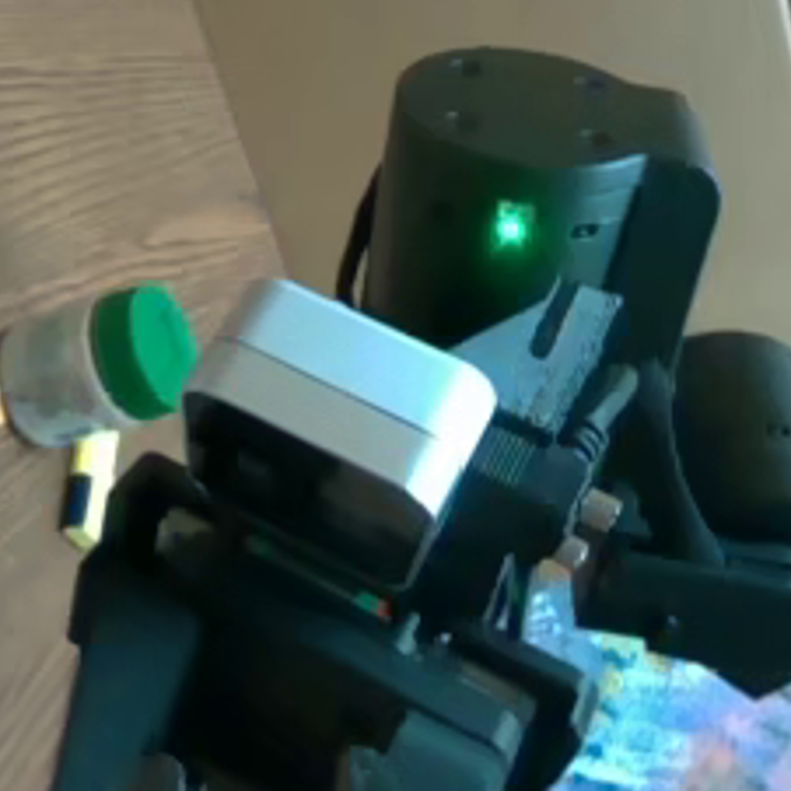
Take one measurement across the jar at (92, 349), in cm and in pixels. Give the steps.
Real span ≈ 6.4 cm
Endpoints: (79, 301), (115, 429)
Span in the image = √((115 − 79)² + (429 − 301)²) = 133 px
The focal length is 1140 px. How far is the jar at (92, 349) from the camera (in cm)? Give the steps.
Depth = focal length × real span ÷ span in the image = 1140 × 6.4 ÷ 133 = 54.9 cm
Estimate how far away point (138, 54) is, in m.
0.823
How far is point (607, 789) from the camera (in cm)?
101.0
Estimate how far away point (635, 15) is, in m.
0.835
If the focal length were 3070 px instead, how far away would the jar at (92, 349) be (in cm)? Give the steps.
Depth = focal length × real span ÷ span in the image = 3070 × 6.4 ÷ 133 = 147.7 cm
